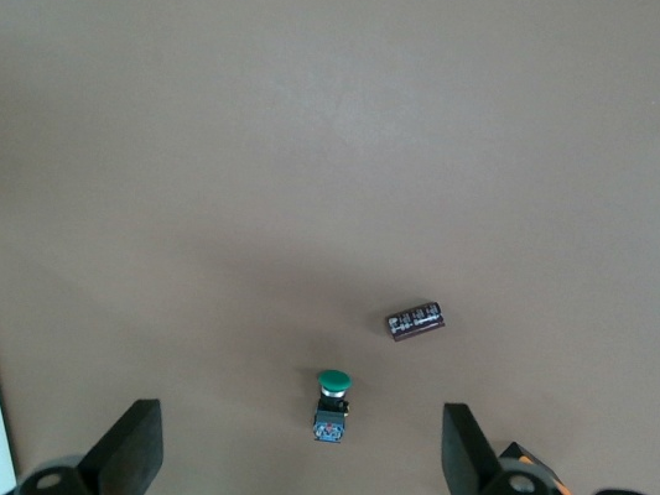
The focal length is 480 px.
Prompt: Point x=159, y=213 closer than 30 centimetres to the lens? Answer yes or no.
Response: no

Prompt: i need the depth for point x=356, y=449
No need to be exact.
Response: Point x=356, y=449 sits about 60 centimetres away.

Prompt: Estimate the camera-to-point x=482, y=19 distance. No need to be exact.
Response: 52 centimetres or so.

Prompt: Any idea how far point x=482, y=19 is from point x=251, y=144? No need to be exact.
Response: Roughly 29 centimetres.

